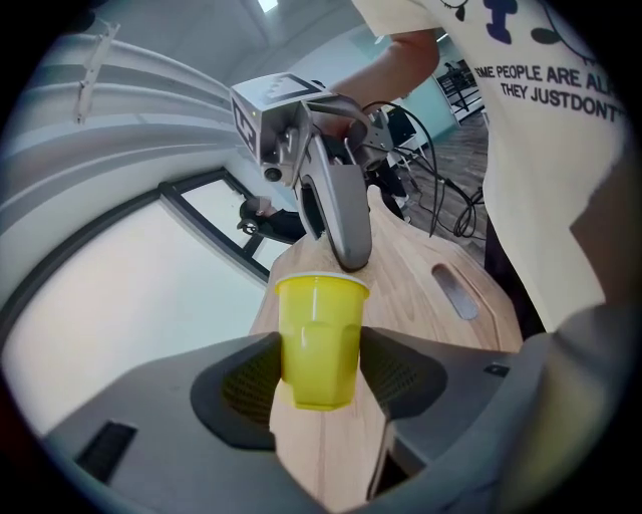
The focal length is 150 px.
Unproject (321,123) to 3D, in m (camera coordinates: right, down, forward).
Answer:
(0.003, -0.094, 0.091)

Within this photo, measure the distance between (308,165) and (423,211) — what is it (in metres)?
1.77

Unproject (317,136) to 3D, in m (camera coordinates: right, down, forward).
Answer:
(0.000, -0.079, 0.088)

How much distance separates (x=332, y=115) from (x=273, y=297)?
66.2 cm

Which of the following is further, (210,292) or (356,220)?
(210,292)

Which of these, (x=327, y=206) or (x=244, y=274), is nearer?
(x=327, y=206)

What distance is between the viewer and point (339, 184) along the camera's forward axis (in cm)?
9.4

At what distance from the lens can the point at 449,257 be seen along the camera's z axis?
23.2cm

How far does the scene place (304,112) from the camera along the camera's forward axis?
0.267 feet

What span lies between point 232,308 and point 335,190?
1.07 m

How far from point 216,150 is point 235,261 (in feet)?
3.55

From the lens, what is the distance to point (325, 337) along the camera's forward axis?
95 mm

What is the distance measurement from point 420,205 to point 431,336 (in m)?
1.76

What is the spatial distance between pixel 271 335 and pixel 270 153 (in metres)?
0.16

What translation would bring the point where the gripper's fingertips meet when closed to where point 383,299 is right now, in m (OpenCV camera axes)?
(0.125, 0.042, 0.176)

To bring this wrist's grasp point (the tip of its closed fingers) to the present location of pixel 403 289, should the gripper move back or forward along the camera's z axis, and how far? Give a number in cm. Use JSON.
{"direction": "forward", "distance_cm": 15.8}

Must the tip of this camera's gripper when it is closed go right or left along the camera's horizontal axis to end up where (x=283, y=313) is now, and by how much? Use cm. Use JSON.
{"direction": "left", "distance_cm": 3.4}

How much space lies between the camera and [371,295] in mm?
313

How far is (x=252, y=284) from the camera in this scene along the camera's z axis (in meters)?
1.15

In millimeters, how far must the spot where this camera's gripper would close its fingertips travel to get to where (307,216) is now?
102

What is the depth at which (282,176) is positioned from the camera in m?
0.14

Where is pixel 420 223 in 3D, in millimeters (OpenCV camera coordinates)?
(1042, -298, 1348)

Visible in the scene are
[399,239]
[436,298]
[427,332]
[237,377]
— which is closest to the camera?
[237,377]

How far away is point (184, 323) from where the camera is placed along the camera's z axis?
60.3 cm

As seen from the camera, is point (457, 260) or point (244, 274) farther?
point (244, 274)

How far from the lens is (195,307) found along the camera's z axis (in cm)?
70.1

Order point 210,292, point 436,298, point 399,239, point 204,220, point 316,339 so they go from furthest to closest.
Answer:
1. point 204,220
2. point 210,292
3. point 399,239
4. point 436,298
5. point 316,339
